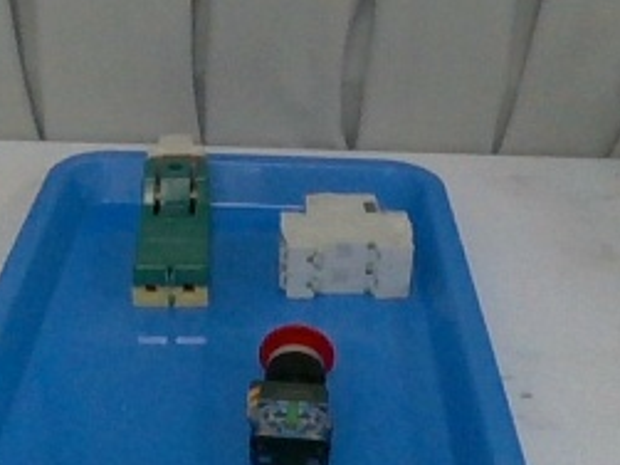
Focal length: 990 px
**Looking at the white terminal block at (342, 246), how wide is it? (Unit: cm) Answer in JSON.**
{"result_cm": 7.8}

